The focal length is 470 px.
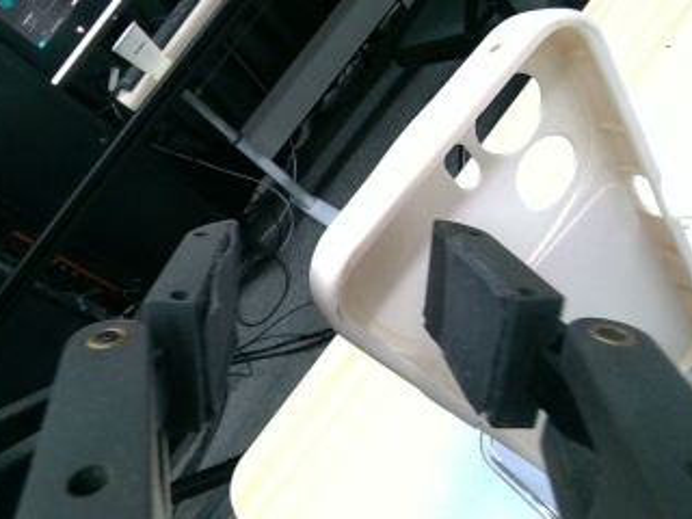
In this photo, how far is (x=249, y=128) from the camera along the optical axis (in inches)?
58.20

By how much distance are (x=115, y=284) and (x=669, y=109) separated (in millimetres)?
1715

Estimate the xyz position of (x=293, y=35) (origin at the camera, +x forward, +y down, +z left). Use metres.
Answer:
(1.781, -0.858, 0.205)

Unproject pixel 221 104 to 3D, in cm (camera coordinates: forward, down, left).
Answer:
(149.8, -50.4, 40.6)

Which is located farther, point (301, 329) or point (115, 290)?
point (115, 290)

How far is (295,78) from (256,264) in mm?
669

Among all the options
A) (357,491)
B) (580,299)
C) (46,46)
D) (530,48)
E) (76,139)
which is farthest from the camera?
(76,139)

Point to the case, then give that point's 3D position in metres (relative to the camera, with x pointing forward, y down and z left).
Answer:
(604, 249), at (0.142, -0.003, -0.074)

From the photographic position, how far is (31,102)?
1.16 m

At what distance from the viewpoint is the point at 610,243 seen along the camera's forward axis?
0.14 metres

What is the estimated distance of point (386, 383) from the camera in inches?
12.21

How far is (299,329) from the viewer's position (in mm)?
1383

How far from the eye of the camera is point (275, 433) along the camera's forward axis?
347 millimetres

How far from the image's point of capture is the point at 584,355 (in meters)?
0.07

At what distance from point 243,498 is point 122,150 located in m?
0.66

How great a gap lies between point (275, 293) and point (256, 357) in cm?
23.1

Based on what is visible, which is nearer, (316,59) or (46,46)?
(46,46)

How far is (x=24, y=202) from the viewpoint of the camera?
1.35m
